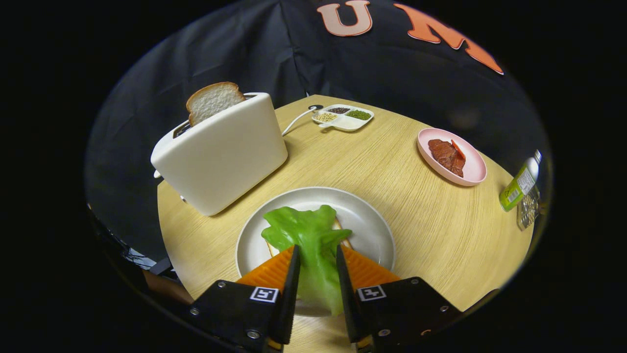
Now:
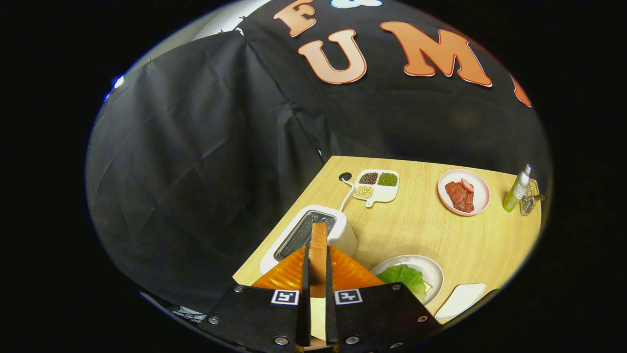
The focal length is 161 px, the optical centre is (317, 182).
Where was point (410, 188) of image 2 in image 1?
[383, 129]
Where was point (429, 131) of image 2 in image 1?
[426, 91]
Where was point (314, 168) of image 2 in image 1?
hidden
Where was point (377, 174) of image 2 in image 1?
[349, 109]
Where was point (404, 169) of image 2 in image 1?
[384, 116]
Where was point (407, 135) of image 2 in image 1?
[401, 91]
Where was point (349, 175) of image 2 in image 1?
[320, 107]
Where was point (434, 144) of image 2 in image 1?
[428, 107]
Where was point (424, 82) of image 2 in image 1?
[428, 46]
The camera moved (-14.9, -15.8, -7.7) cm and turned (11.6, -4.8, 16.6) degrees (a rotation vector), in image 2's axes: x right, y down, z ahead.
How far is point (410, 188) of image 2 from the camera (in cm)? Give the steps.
In image 1: (383, 129)
Lens distortion: too large to triangulate
Estimated depth ~ 48.7 cm
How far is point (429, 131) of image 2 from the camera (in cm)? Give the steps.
In image 1: (426, 91)
Lens distortion: too large to triangulate
Estimated depth ~ 51.8 cm
